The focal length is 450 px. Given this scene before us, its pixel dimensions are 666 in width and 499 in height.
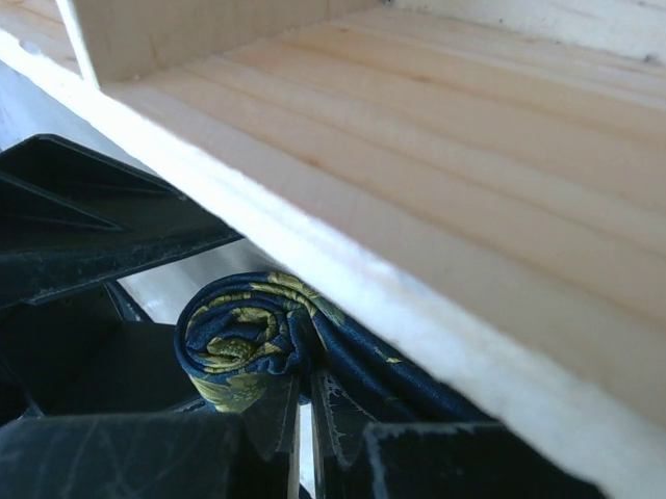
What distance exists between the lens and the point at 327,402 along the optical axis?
10.1 cm

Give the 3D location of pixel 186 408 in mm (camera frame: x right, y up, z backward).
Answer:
(-52, -57, -158)

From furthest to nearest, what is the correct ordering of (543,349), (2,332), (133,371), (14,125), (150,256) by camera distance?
1. (14,125)
2. (133,371)
3. (2,332)
4. (150,256)
5. (543,349)

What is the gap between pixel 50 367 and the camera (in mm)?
163

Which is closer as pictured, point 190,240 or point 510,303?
point 510,303

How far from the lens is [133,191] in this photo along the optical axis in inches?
5.60

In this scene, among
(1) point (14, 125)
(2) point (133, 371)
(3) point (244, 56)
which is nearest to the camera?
(3) point (244, 56)

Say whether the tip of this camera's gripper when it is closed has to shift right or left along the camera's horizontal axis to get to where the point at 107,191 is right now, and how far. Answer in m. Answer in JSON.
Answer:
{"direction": "left", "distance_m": 0.064}

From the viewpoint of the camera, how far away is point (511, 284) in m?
0.027

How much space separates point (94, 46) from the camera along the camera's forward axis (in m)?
0.043

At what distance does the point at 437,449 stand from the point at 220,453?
1.8 centimetres

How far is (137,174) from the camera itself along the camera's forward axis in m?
0.142

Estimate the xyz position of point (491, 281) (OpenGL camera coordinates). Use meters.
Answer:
(0.009, -0.002, -0.027)

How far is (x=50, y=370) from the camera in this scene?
0.535ft

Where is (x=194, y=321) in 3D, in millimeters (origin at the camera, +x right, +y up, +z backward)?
(-45, -23, -143)

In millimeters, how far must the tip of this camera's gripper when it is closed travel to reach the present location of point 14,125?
402

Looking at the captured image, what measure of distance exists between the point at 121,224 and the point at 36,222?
0.092 ft

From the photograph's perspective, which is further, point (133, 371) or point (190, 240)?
point (133, 371)

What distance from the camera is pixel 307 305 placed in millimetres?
137

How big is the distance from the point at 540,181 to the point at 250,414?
0.244 feet

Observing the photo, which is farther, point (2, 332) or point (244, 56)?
point (2, 332)

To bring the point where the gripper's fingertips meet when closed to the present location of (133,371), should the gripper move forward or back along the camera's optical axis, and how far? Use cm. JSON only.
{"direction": "forward", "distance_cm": 2.8}

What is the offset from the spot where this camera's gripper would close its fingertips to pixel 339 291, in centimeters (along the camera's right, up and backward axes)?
(0.9, 3.5, 11.4)

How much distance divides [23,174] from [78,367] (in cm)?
8.1

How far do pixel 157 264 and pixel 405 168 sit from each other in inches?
4.16

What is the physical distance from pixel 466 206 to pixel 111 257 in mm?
110

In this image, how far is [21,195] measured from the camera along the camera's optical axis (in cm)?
12.9
